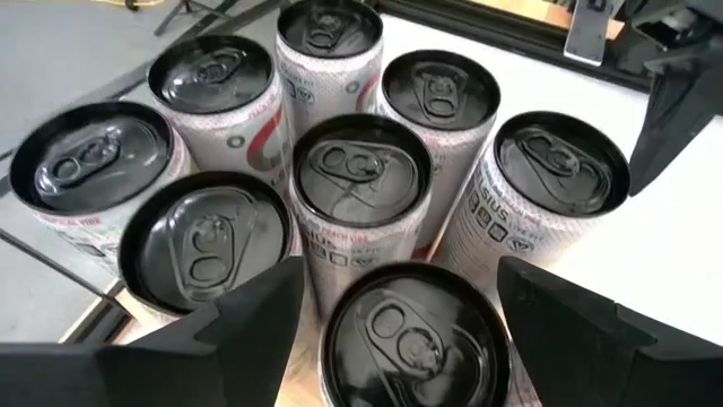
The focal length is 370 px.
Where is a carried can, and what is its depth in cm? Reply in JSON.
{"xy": [102, 156], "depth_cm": 13.4}
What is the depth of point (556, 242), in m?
0.144
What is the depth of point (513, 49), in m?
0.528
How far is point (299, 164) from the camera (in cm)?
13.8
